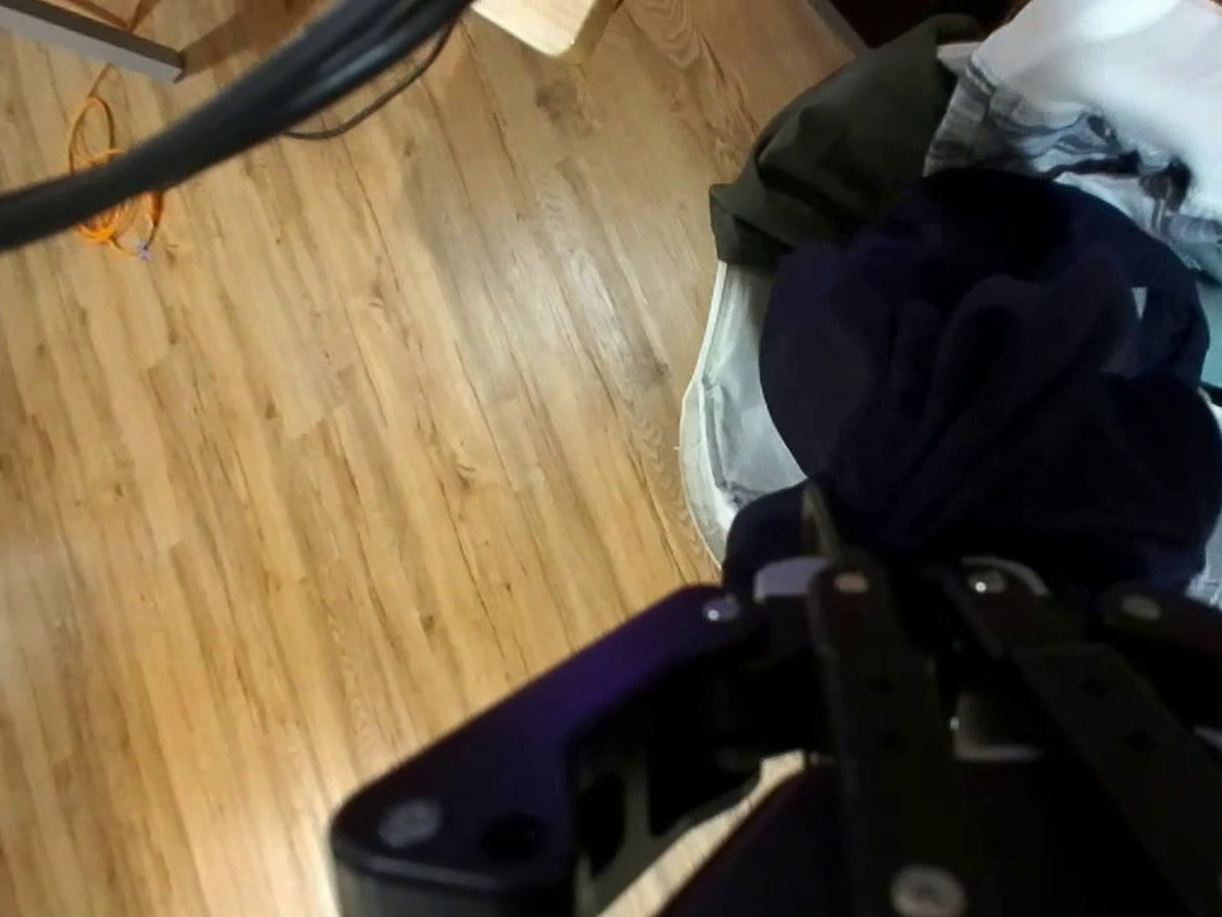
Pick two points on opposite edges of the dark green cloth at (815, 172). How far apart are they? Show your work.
True size ≈ 13.3 cm
Opposite edges: (716, 247), (948, 73)
Apparent size = sqrt((948 - 716)^2 + (247 - 73)^2) = 290 px
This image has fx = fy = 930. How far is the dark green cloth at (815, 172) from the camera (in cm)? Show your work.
Depth = focal length * true size / apparent size = 930 * 13.3 / 290 = 42.7 cm
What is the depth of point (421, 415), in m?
1.57
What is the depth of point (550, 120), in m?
1.44
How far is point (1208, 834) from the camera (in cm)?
7.4
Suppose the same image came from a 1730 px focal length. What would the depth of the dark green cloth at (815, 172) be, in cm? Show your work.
Depth = focal length * true size / apparent size = 1730 * 13.3 / 290 = 79.3 cm
